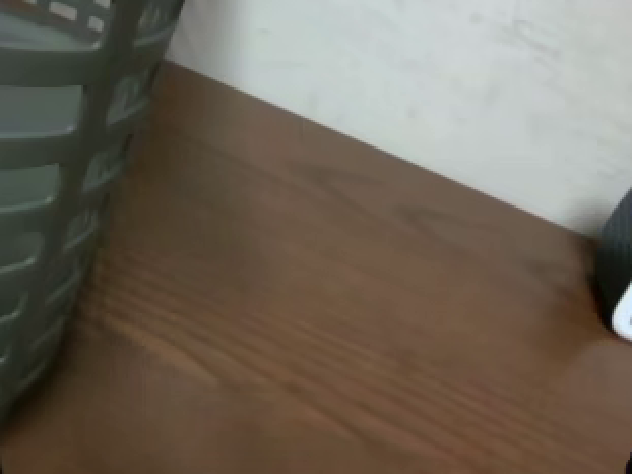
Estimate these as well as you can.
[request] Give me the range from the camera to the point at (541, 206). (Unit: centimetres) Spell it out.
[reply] Sixty-three centimetres.
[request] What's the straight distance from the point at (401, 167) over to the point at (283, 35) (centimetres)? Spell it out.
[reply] Sixteen centimetres.
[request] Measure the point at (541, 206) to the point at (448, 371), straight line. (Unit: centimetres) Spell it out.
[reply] Twenty-nine centimetres.
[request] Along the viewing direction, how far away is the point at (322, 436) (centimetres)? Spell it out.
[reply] Thirty-two centimetres.
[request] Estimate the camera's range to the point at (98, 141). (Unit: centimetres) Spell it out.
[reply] Eighteen centimetres.
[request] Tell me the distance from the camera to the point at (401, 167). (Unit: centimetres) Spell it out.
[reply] Sixty-one centimetres.
